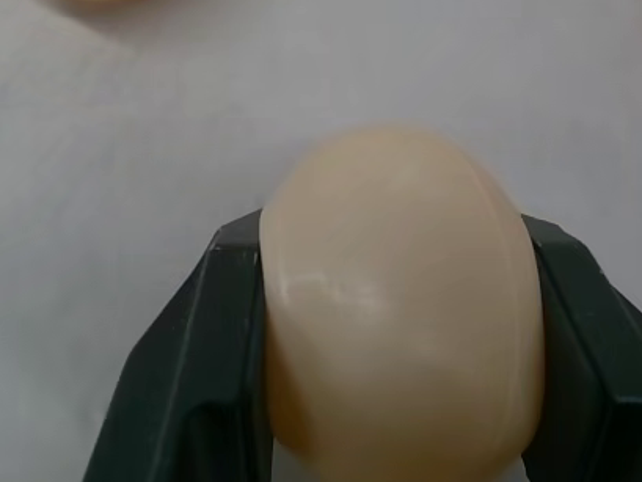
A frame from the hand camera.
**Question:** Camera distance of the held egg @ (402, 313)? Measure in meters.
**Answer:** approx. 0.069 m

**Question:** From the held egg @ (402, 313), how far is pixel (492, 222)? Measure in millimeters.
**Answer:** approx. 16 mm

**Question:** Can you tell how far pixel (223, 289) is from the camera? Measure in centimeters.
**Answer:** approx. 7.2 cm

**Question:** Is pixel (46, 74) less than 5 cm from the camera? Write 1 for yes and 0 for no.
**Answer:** 0

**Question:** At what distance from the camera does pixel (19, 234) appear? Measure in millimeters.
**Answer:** approx. 108 mm

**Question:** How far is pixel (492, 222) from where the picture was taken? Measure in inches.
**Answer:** approx. 2.9 in

